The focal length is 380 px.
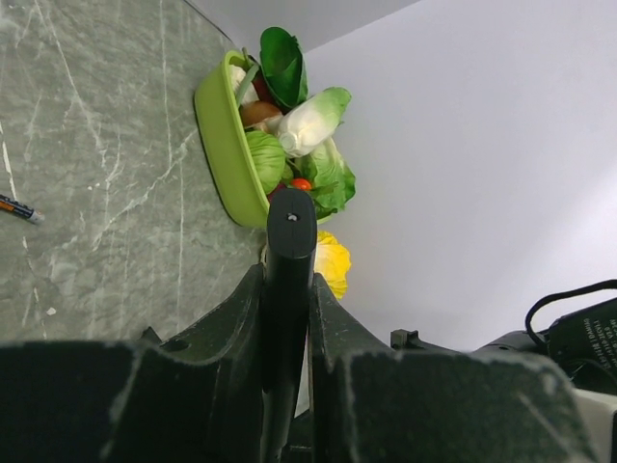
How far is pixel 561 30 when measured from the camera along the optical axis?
0.70 m

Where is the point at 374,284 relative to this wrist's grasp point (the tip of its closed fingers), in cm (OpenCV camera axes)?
(15.4, 9.2, 68.1)

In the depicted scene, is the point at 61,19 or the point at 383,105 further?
the point at 383,105

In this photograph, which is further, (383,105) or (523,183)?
(383,105)

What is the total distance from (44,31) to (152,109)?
135 mm

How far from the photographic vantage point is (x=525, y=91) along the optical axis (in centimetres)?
72.3

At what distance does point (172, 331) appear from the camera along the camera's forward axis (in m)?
0.40

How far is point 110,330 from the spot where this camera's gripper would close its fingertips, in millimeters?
259

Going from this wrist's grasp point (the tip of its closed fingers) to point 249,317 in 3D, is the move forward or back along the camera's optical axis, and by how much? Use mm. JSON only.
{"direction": "back", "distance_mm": 54}

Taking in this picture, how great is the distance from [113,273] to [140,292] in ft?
0.12

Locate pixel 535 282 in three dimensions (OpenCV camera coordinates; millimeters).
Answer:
(441, 93, 722)

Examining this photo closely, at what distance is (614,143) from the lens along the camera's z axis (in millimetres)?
675

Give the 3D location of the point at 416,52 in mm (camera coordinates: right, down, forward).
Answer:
(233, -384, 794)

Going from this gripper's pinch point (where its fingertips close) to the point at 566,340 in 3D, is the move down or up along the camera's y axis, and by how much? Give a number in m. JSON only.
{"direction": "down", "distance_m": 0.048}

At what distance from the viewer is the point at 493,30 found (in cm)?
74.1

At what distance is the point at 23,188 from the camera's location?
296mm

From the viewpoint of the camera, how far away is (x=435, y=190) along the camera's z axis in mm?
784

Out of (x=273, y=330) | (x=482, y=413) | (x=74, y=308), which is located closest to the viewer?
(x=482, y=413)

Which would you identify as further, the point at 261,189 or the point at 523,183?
the point at 523,183

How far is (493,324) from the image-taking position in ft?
2.46

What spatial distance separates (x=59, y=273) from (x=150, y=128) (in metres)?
0.22

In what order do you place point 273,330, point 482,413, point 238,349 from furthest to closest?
point 273,330 → point 238,349 → point 482,413

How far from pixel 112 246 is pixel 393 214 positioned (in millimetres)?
591

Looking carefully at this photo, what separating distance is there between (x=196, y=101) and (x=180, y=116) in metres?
0.04

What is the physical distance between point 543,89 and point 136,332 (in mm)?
800

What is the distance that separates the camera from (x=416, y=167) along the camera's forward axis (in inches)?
31.34

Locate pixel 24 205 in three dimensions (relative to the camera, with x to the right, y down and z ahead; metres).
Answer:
(-0.216, -0.021, 0.286)
